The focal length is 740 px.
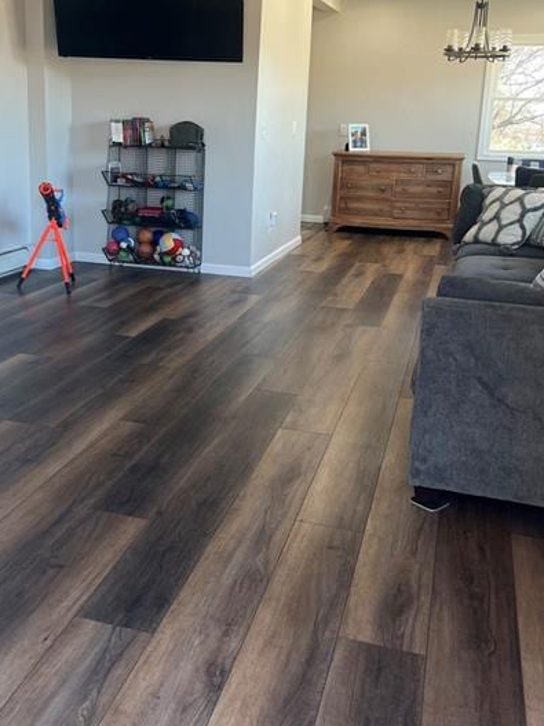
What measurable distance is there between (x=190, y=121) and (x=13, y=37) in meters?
1.53

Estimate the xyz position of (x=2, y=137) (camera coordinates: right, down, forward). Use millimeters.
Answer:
(-2117, -1768, 5599)

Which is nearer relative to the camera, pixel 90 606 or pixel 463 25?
pixel 90 606

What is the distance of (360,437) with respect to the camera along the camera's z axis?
332 cm

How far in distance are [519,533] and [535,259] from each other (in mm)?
2813

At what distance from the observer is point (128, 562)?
234cm

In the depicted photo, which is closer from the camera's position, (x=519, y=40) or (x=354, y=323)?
(x=354, y=323)

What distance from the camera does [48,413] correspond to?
11.1 feet

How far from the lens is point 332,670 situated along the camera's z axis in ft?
6.44

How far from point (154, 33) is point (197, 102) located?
64 cm

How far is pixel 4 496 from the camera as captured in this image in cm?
267

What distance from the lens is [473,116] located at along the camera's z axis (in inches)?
340

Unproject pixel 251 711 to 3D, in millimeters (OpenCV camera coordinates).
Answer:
(-51, 811, 1817)

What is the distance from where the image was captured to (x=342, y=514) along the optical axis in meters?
2.70

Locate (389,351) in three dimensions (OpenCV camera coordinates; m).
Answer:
(0.69, -0.07, 4.47)

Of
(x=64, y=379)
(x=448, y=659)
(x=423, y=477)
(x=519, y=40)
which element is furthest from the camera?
(x=519, y=40)

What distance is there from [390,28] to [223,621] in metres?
8.08

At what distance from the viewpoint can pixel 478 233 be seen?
17.7ft

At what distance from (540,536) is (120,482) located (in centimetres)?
149

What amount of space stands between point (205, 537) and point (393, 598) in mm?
631

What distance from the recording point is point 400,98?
28.7 ft

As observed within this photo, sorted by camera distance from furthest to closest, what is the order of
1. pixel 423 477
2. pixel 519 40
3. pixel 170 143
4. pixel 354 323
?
pixel 519 40 → pixel 170 143 → pixel 354 323 → pixel 423 477

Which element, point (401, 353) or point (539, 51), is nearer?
point (401, 353)
